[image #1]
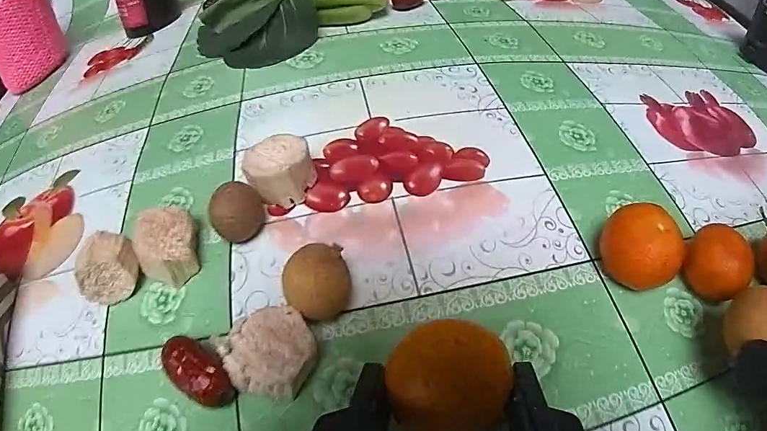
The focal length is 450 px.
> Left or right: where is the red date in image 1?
Left
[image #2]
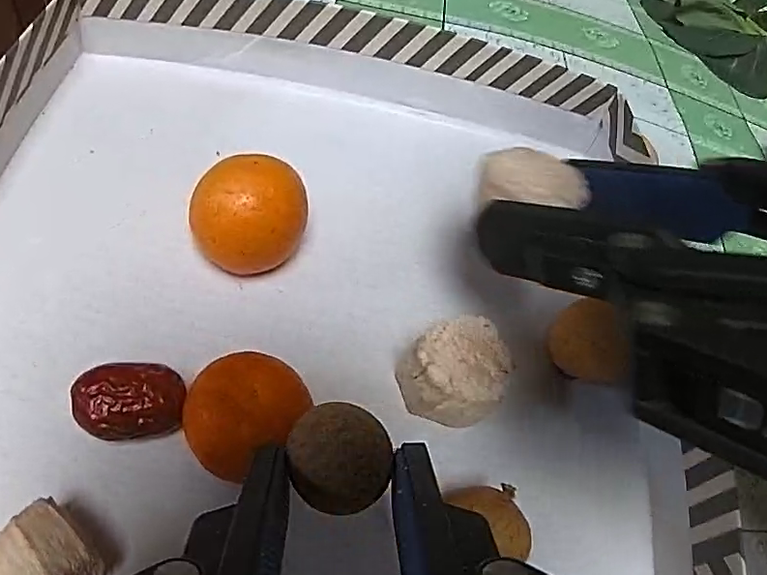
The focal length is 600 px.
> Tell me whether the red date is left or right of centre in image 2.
Left
